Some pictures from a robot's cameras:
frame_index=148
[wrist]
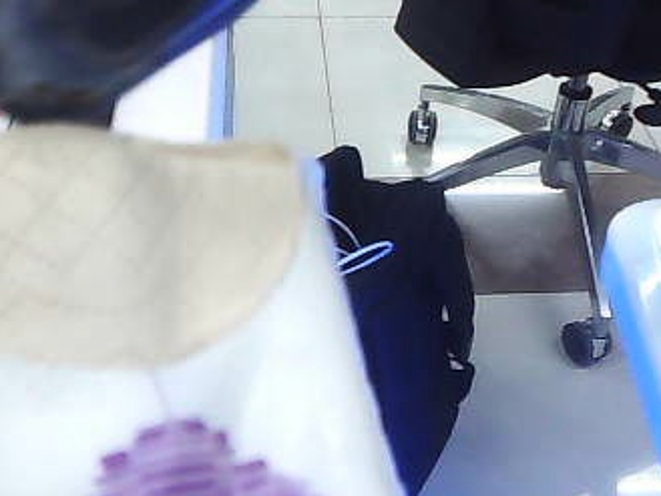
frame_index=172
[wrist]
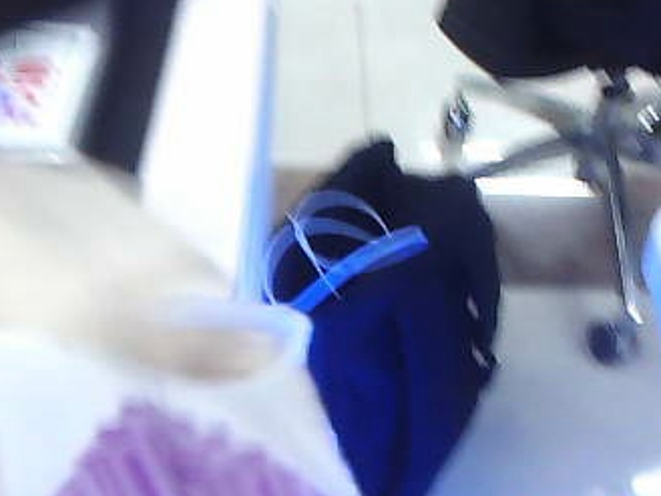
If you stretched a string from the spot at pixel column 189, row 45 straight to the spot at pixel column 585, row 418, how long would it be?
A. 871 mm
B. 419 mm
A
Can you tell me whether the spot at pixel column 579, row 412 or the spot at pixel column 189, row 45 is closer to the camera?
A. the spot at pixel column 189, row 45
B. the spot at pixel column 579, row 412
A
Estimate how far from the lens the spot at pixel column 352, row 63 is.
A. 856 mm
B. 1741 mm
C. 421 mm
B
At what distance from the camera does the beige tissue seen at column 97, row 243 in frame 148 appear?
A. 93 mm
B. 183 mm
A
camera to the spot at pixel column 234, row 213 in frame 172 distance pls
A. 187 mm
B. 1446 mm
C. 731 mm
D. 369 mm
D
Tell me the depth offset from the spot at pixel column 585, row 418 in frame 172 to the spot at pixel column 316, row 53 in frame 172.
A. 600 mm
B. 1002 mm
A
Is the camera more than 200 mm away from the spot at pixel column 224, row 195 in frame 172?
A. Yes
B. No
A
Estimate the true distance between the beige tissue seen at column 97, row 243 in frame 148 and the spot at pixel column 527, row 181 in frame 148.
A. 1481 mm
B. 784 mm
A
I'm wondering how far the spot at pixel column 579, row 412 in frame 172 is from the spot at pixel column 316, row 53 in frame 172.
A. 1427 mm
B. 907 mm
B
